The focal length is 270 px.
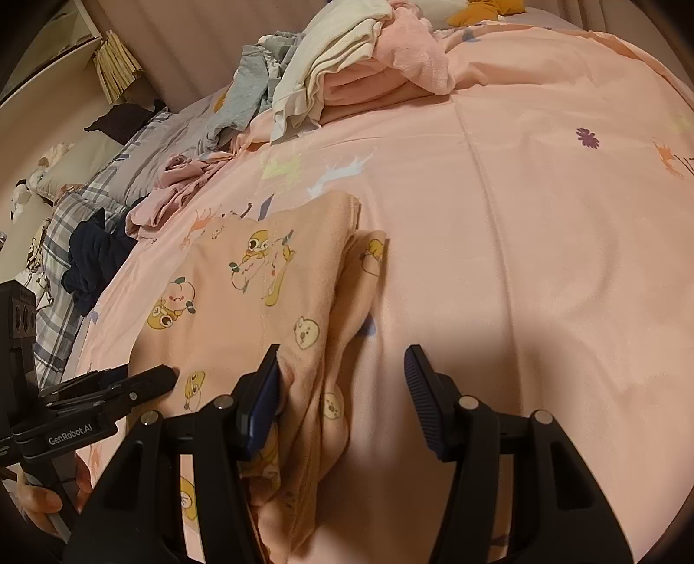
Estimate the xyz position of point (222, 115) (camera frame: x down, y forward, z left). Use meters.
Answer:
(-0.318, 0.388, 0.239)

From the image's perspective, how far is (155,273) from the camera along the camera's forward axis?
313mm

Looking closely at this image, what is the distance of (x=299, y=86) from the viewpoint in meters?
0.28

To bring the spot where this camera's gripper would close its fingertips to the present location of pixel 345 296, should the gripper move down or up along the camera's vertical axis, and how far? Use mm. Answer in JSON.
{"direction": "up", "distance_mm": 30}

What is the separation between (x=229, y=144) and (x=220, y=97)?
0.30 meters

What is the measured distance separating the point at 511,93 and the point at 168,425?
0.41 m

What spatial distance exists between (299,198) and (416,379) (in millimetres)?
209

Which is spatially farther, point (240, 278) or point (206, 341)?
point (240, 278)

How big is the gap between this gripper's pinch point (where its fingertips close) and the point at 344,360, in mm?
6

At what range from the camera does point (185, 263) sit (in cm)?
20.5

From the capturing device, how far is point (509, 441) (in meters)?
0.06

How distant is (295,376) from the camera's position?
0.10 m

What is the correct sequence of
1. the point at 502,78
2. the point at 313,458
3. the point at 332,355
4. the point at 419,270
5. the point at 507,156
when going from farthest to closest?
the point at 502,78, the point at 507,156, the point at 419,270, the point at 332,355, the point at 313,458

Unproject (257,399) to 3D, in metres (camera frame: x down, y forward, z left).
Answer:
(0.038, 0.077, 0.030)

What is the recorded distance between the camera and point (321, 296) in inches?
4.42

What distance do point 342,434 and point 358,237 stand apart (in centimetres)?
11.0

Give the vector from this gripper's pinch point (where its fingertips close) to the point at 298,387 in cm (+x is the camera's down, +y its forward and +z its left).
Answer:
(0.3, -3.3, 2.1)

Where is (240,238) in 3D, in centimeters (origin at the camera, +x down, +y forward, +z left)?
(-3.6, 20.1, 8.7)

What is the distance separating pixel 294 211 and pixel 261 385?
11.3 cm

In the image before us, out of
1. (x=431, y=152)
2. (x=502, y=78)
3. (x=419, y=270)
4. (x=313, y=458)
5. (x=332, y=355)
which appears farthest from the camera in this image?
(x=502, y=78)

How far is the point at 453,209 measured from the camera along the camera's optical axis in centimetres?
16.3

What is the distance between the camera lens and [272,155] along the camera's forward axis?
0.33 m

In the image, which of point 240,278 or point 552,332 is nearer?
point 552,332

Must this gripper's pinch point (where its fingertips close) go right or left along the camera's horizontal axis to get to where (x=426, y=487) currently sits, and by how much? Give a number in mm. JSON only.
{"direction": "right", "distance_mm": 32}

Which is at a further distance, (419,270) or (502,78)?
(502,78)

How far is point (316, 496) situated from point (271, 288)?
110 millimetres

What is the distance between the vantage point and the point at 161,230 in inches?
15.04
